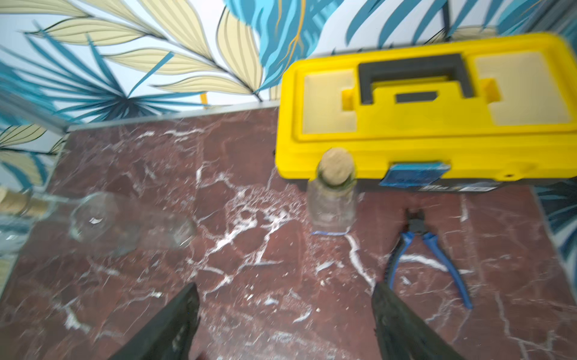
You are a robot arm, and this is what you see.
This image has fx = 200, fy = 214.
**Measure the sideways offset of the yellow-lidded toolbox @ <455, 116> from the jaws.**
My estimate is 7.8 inches to the right.

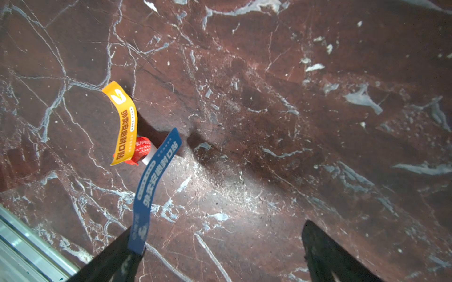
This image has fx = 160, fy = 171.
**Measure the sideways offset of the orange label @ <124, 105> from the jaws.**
My estimate is 3.8 inches to the left.

